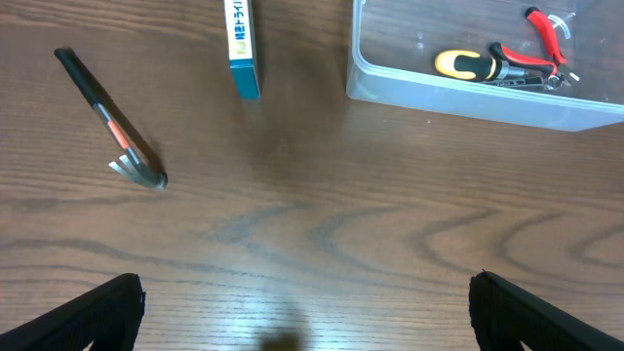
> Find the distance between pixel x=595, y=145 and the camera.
The depth is 0.390 meters.
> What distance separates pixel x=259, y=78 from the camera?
0.360 meters.
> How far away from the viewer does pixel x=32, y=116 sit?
Roughly 0.330 meters.
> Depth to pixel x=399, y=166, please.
0.362 meters or so.
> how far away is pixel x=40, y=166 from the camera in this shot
It's 0.324 meters away.
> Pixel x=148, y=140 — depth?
0.339 meters, roughly.
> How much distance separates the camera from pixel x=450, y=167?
Somewhere near 0.368 meters.
